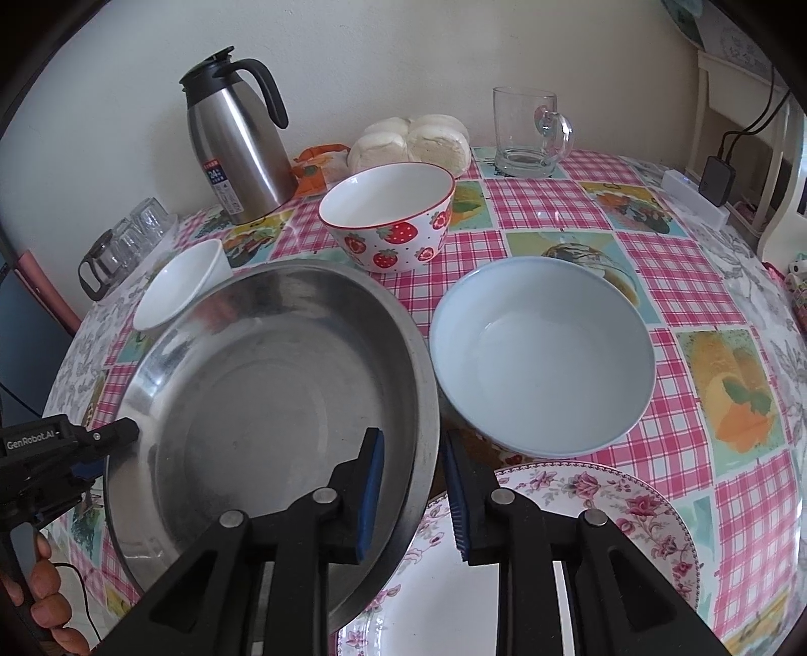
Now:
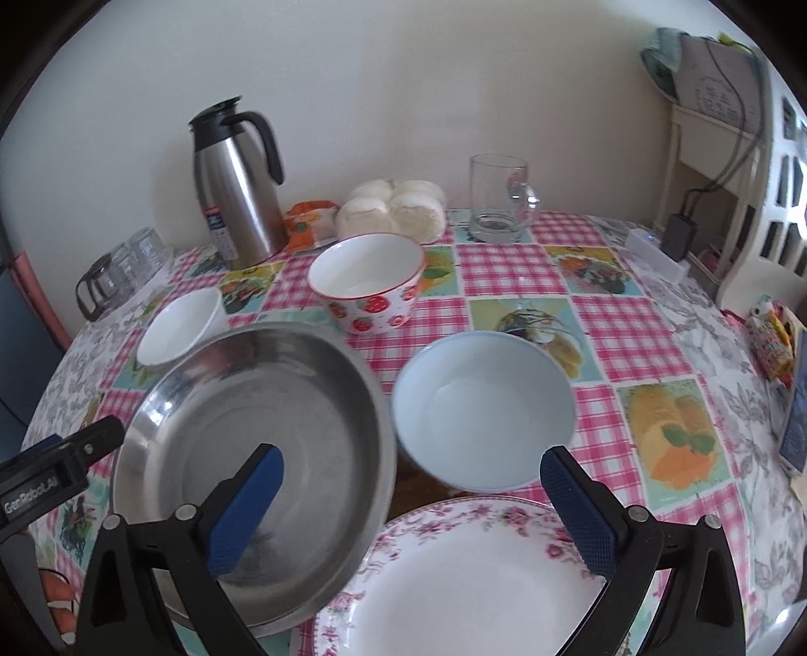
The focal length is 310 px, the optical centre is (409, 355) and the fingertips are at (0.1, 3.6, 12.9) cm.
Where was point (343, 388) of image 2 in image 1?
[367, 332]
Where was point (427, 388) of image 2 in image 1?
[472, 325]
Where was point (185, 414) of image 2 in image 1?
[184, 379]
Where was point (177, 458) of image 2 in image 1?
[177, 431]
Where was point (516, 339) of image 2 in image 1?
[571, 266]
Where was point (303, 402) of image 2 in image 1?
[319, 352]
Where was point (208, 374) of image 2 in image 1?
[208, 330]
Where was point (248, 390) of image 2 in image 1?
[254, 343]
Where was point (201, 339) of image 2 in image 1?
[200, 291]
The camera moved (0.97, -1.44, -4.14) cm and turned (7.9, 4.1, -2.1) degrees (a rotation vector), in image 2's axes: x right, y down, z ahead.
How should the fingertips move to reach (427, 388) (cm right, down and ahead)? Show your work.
Same point in image 1: (472, 325)
Lens distortion: small
Corrected for the turn = (472, 325) rotated by (-7.9, -4.1, 2.1) degrees = (449, 370)
Parallax in x = 449 − 427 = 22 px
Pixels from centre = 449 − 409 = 40 px
Depth = (focal length × move right − pixels from centre × move ahead) / parallax = (310 × 0.97 − 40 × (-4.14)) / 22 = (300.7 − (-165.6)) / 22 = 466.3 / 22 = 21.2 cm
Right of the camera = (x − centre x) × depth / focal length = (427 − 409) × 21.2 / 310 = 1.2 cm
Down from the camera = (y − centre y) × depth / focal length = (388 − 355) × 21.2 / 310 = 2.3 cm
From the fingertips = (right, down, depth) − fingertips = (1.2, 2.3, 21.2) − (0.1, 3.6, 12.9) = (1.1, -1.3, 8.3) cm
Would the fingertips close on that exact spot? no
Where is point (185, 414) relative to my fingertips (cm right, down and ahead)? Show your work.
Same point in image 1: (184, 379)
Lens distortion: too large to triangulate
Estimated depth ≈ 21.8 cm
Right of the camera ≈ -19.8 cm
Down from the camera ≈ 5.2 cm
From the fingertips = (right, down, depth) − fingertips = (-19.8, 5.2, 21.8) − (0.1, 3.6, 12.9) = (-19.9, 1.6, 8.9) cm
Would the fingertips close on that exact spot? no
